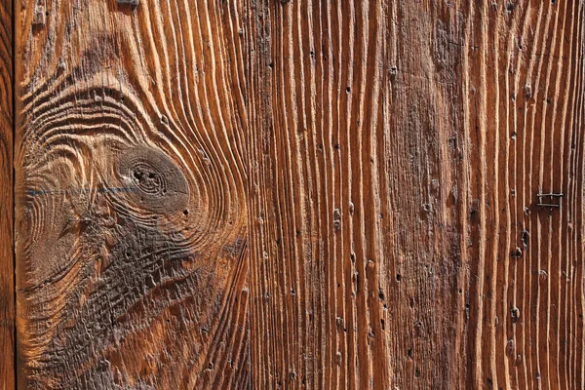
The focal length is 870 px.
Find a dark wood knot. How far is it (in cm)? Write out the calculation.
Location: (153, 179)
Endpoints: (122, 151), (185, 207)
Span in the image = sqrt((185 - 122)^2 + (207 - 151)^2) = 84 px
Actual span: about 4.2 cm
Distance = focal length * actual span / span in the image = 870 * 4.2 / 84 = 43.5 cm
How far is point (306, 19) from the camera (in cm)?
44.0
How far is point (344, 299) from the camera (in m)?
0.439
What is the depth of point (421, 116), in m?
0.441
